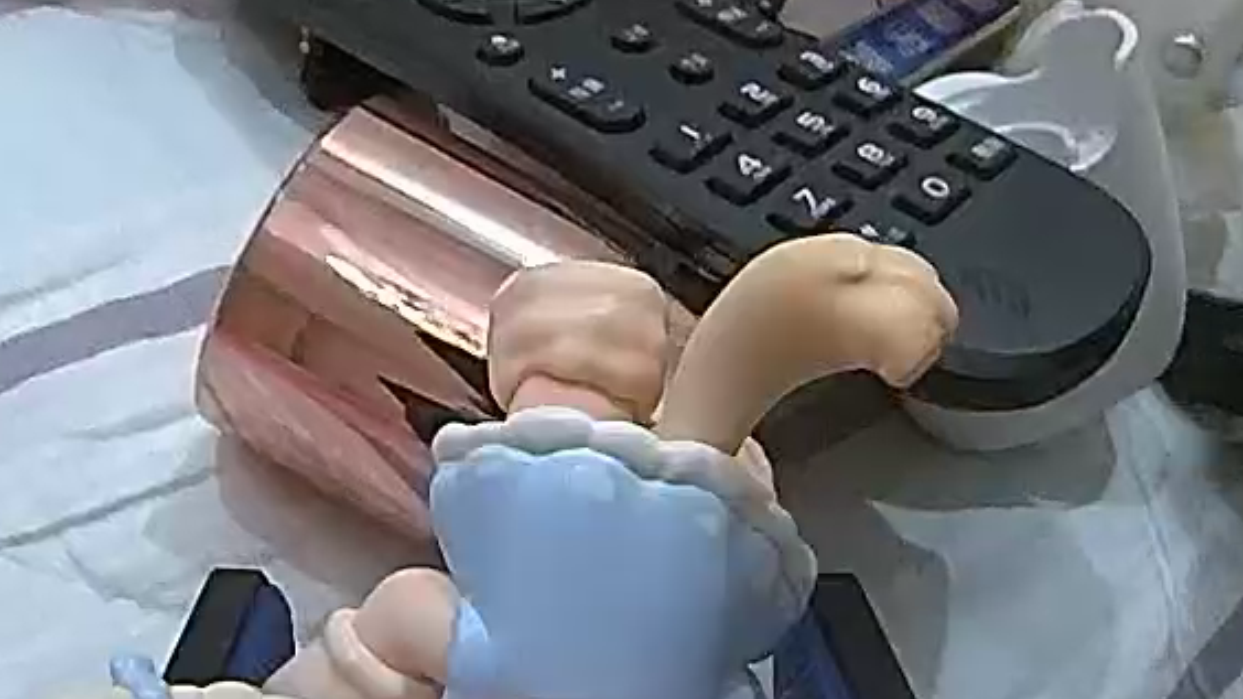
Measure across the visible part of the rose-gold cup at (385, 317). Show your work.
Real size ≈ 4.5 cm
Edge pixels: (278, 464), (504, 156)
Size in the image = √((504 - 278)² + (464 - 156)²) = 382 px
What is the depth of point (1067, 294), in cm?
14.3
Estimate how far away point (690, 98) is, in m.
0.169
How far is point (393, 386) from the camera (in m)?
0.145
